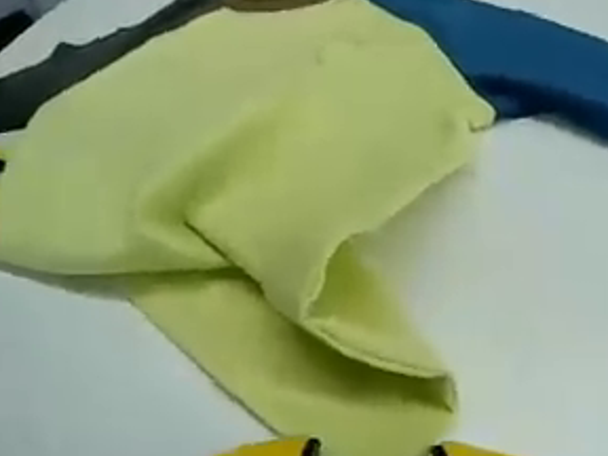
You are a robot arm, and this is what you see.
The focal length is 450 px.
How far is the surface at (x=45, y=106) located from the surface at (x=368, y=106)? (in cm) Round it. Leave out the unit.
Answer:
27
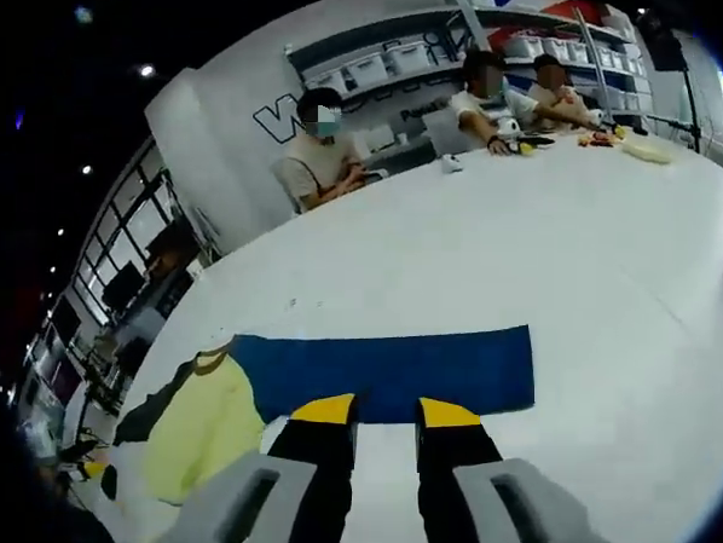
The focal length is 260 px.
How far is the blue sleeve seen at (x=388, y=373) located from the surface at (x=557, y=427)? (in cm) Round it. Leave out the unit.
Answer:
18
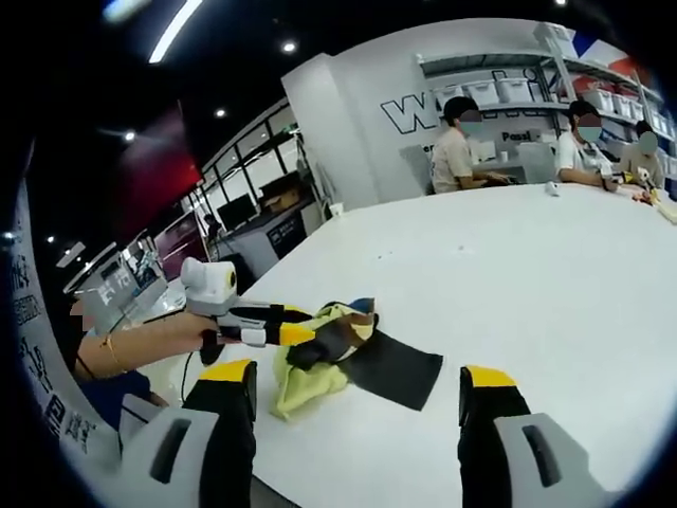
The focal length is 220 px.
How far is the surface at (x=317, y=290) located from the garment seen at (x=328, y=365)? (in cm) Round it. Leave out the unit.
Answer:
30
